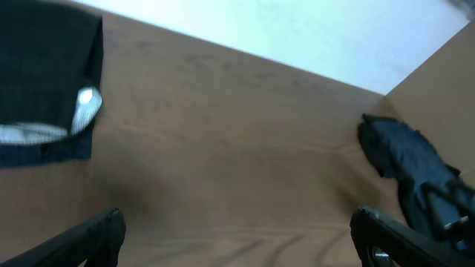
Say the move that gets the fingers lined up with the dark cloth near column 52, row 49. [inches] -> 10.0 inches to the left, 1.3 inches up
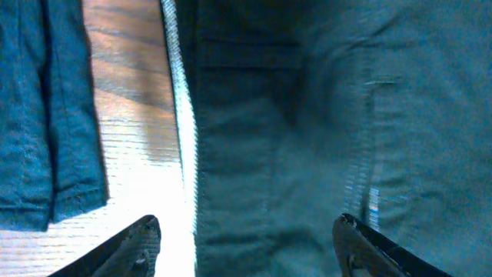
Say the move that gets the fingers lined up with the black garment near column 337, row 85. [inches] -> 2.2 inches to the right, 1.3 inches up
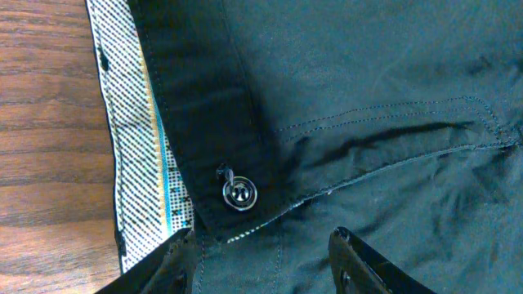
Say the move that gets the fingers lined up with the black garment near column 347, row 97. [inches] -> 1.9 inches to the right, 1.2 inches up
